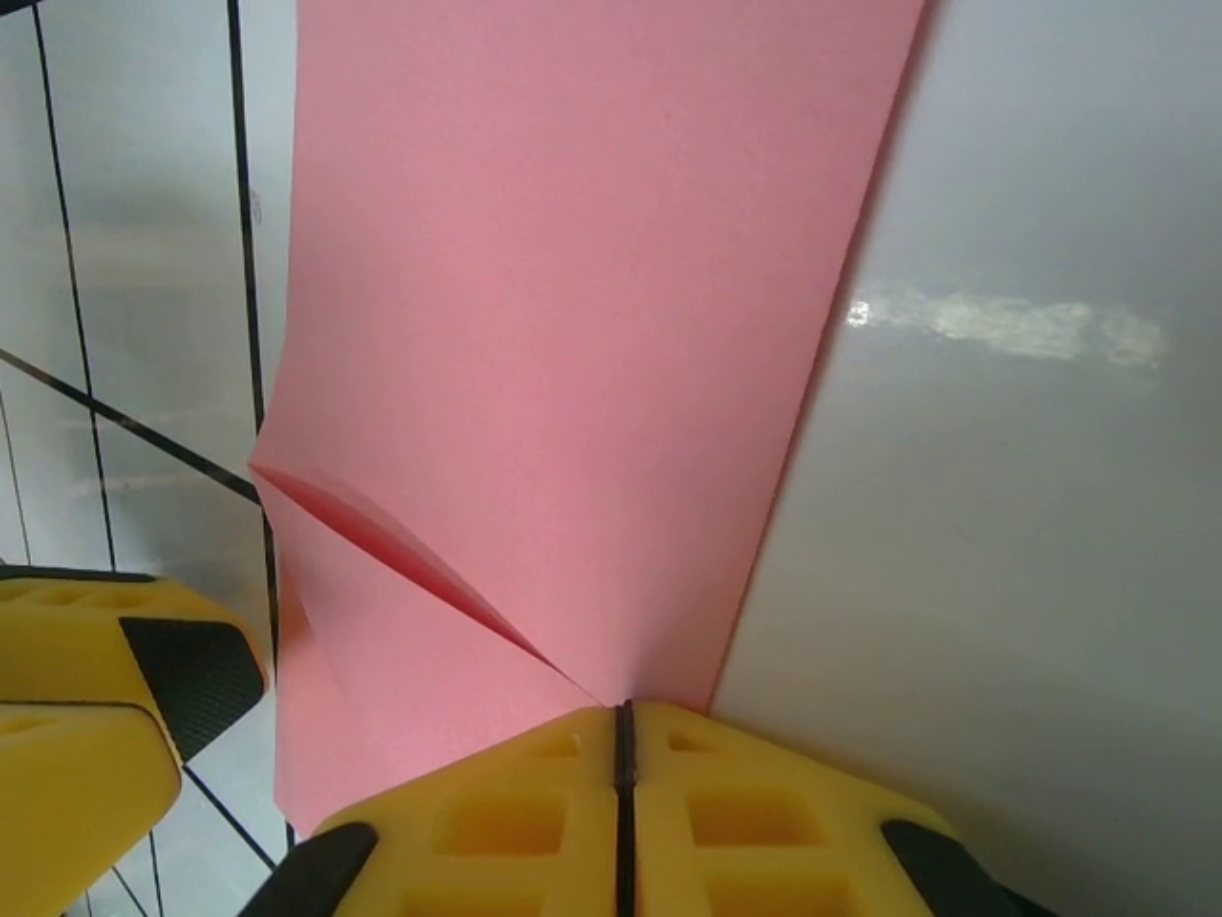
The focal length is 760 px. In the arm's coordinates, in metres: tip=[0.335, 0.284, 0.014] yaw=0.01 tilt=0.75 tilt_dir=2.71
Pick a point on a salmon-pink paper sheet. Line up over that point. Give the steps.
Salmon-pink paper sheet: at (575, 214)
Going straight down, the gripper lands at: (641, 735)
Gap right in the picture ≈ -0.005 m
Gap up in the picture ≈ 0.063 m
Picture right, in the arm's axes = (cos(yaw), sin(yaw)) = (cos(0.01), sin(0.01)) = (1.000, 0.010)
Picture up, in the arm's axes = (-sin(yaw), cos(yaw)) = (-0.010, 1.000)
Move = gap right × picture right + gap up × picture up = -0.005 × (1.000, 0.010) + 0.063 × (-0.010, 1.000) = (-0.006, 0.063) m
Target = tip + move = (0.335, 0.284) + (-0.006, 0.063) = (0.329, 0.347) m
Length of the move = √((-0.006)² + 0.063²) = 0.063 m
Already lined up (within 0.02 m)? 0.063 ≥ 0.02, so no
